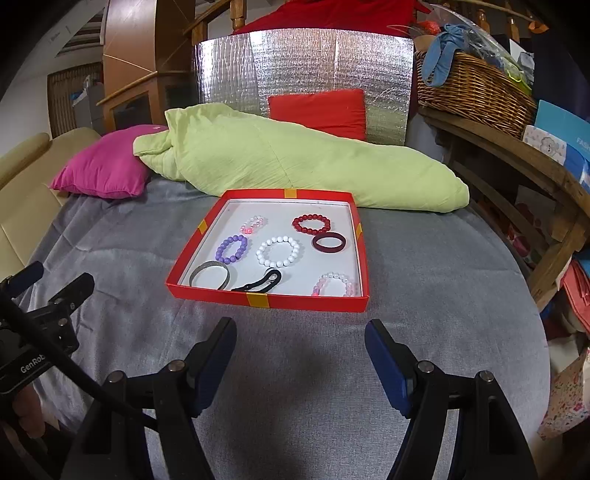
Q: how far away is the red cushion at pixel (316, 111) from the camera in this shot
[A] 0.438 meters [B] 0.780 meters
A: B
Q: Now find how far the black clip at pixel (260, 282) is from the red cushion at pixel (316, 111).
[A] 2.112 meters [B] 0.810 meters [C] 1.308 meters [D] 3.408 meters
A: B
Q: Work out which of the shallow red box at pixel (265, 300) and the light green quilt at pixel (295, 162) is closer to the camera.
[A] the shallow red box [B] the light green quilt
A: A
Q: Depth reading at the spot at pixel (211, 354)?
[A] 0.081 meters [B] 0.042 meters
A: A
Q: Please identify which of the spot at pixel (408, 123) and the spot at pixel (187, 274) is nearest the camera.
[A] the spot at pixel (408, 123) [B] the spot at pixel (187, 274)
A: B
